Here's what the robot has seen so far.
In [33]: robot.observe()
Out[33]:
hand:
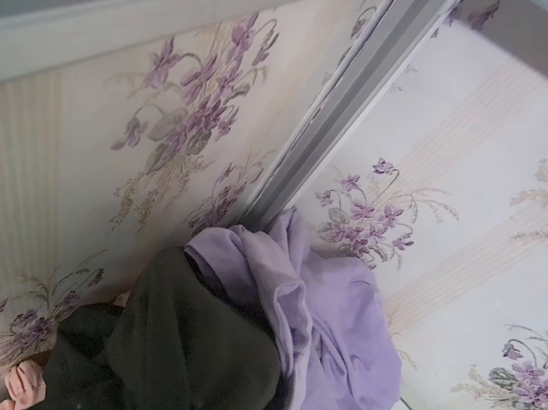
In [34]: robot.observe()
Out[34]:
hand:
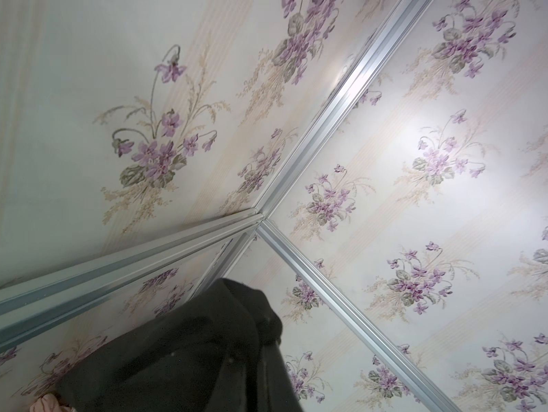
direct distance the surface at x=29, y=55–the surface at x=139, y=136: 80mm
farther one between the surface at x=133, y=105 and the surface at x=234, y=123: The surface at x=234, y=123
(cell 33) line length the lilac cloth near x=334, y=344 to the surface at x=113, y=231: 285mm
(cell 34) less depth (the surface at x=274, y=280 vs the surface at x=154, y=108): The surface at x=154, y=108
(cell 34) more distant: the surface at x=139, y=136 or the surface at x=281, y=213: The surface at x=281, y=213
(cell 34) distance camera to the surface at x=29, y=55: 100mm
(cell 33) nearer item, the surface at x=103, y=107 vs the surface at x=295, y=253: The surface at x=103, y=107
